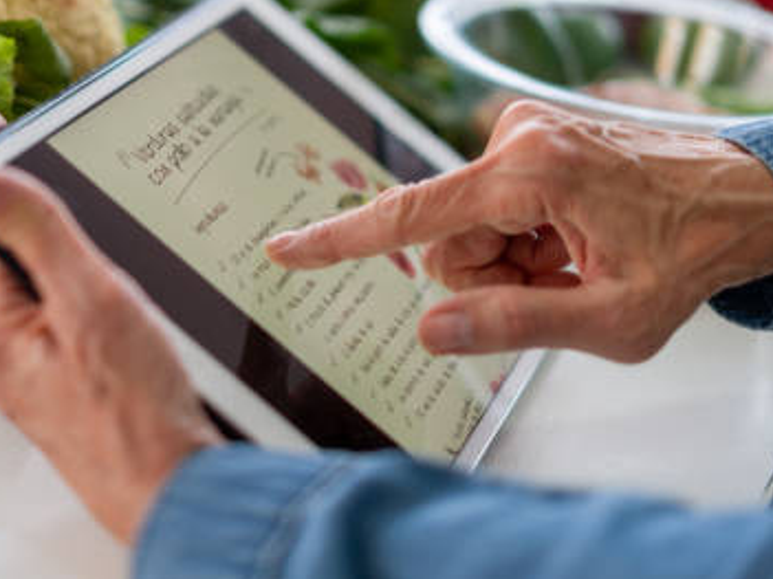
How long is the tablet near (x=241, y=186)?
About 22.0 cm, I think.

Range to the tablet near (x=241, y=186)?
It's 85.3 cm away.

